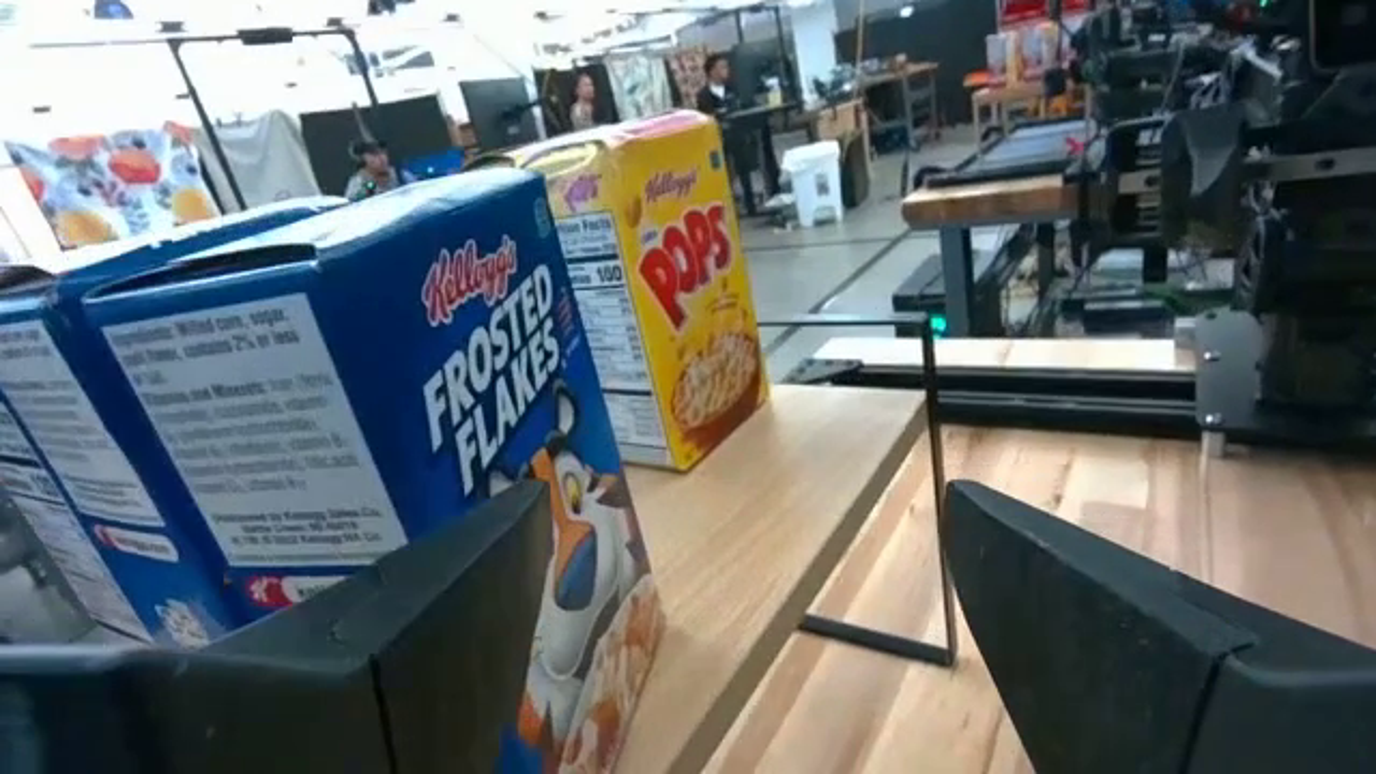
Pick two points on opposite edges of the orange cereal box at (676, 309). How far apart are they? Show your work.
Actual size ≈ 12.5 cm
Edges: (609, 127), (724, 438)
Size in pixels = √((724 − 609)² + (438 − 127)²) = 332 px
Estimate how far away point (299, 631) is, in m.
0.061
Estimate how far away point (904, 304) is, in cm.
209.1
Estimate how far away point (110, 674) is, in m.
0.035
